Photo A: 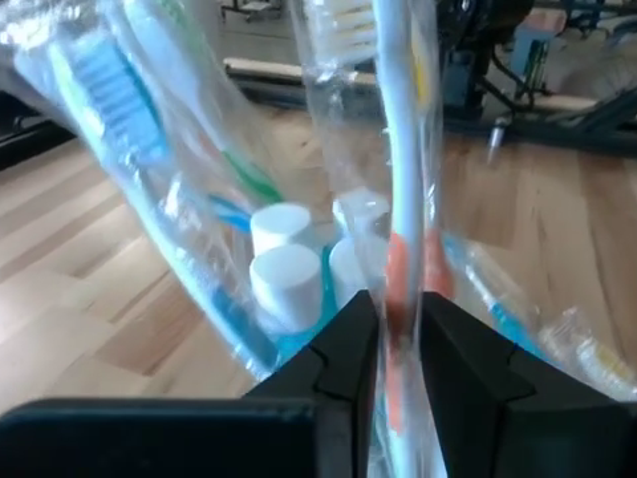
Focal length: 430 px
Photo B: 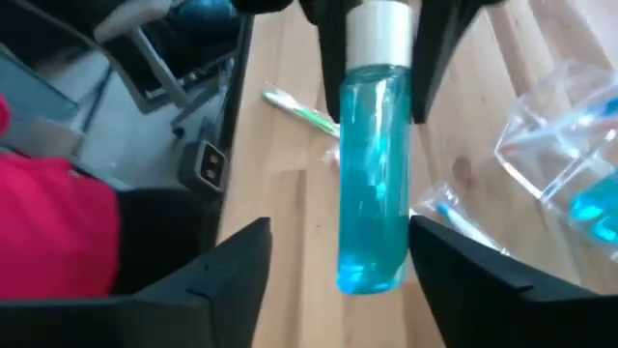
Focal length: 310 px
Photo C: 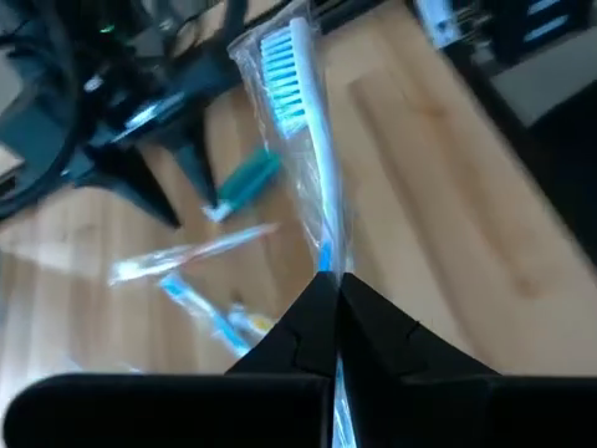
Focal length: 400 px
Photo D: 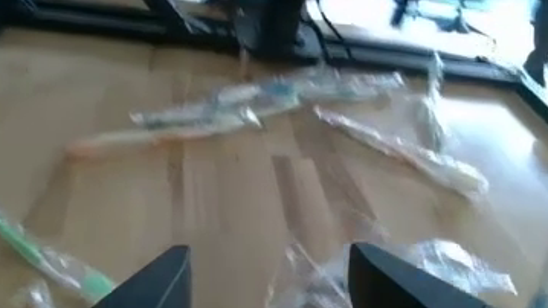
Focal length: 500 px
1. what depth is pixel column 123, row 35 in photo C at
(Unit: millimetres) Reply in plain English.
Maybe 248 mm.
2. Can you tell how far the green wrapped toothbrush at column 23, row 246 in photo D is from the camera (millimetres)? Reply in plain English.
Its depth is about 333 mm.
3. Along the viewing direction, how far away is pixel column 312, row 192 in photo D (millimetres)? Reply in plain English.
Maybe 467 mm.
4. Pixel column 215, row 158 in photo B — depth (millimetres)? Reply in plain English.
It's about 339 mm away.
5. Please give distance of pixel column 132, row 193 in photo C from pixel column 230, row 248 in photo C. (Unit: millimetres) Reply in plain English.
Best guess: 122 mm.
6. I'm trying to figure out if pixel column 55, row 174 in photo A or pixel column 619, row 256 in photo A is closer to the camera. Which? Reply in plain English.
It looks like pixel column 619, row 256 in photo A is nearer.
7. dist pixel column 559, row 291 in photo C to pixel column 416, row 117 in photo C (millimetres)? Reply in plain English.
Roughly 186 mm in a straight line.
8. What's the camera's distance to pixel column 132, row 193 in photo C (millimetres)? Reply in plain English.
Around 293 mm.
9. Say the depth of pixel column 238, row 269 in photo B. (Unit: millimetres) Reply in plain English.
Pixel column 238, row 269 in photo B sits about 71 mm away.
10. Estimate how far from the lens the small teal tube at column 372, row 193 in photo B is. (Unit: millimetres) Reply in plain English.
Maybe 96 mm.
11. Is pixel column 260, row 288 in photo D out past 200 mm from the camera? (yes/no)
yes
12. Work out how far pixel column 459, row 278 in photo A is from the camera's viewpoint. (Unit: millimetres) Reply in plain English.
264 mm or so.
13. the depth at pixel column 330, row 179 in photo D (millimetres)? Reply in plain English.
492 mm, roughly.
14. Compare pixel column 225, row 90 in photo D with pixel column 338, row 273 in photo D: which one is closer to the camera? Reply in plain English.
Pixel column 338, row 273 in photo D is in front.
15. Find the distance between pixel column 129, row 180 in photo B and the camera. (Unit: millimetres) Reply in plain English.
Around 1512 mm.
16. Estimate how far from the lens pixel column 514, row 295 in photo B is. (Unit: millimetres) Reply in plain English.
Estimated at 59 mm.
